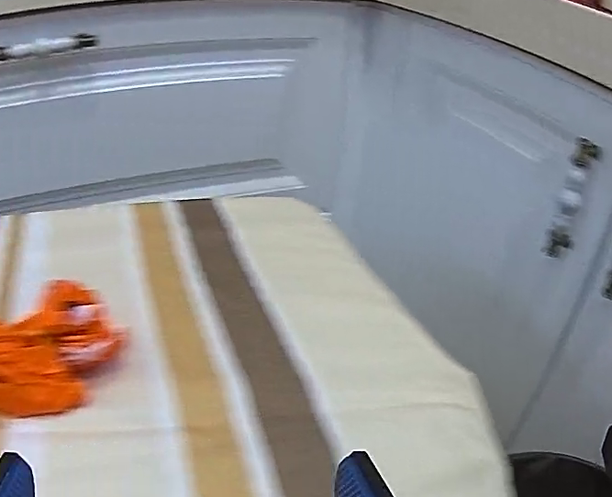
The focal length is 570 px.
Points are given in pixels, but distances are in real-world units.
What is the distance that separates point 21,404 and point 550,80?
20.10 inches

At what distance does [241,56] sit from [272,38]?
0.147 feet

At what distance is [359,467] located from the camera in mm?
109

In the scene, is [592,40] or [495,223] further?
[495,223]

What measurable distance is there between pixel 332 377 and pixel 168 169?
476mm

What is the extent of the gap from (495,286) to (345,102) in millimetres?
317

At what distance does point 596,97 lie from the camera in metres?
0.45

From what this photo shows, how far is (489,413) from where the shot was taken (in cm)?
64.8

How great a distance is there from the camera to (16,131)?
21.73 inches

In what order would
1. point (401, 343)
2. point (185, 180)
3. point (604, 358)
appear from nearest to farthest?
1. point (401, 343)
2. point (604, 358)
3. point (185, 180)

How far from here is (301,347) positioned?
27.9cm

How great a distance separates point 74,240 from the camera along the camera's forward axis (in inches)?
13.48

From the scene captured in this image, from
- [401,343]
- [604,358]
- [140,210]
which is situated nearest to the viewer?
[401,343]

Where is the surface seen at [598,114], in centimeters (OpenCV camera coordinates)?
(26.7, -12.5, 45.4)

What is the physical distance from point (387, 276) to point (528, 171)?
305 mm

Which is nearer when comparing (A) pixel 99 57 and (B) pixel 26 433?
(B) pixel 26 433

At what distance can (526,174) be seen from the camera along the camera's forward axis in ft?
1.80

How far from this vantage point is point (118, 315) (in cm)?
28.2

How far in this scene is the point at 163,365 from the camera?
25.6 centimetres

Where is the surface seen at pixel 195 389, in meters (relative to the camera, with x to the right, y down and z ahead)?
(-0.049, 0.063, 0.245)

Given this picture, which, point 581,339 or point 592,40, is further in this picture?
point 581,339

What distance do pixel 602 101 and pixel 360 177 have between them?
41.7 cm

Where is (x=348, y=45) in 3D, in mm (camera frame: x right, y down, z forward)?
(63, -266, 714)
